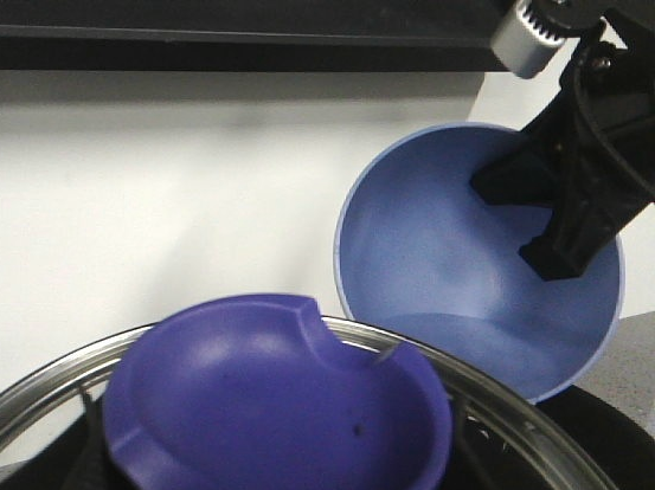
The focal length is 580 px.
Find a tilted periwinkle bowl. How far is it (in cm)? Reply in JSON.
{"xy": [430, 271], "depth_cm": 34.0}
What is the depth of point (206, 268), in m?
0.49
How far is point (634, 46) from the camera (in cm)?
23.4
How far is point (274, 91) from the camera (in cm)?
46.9
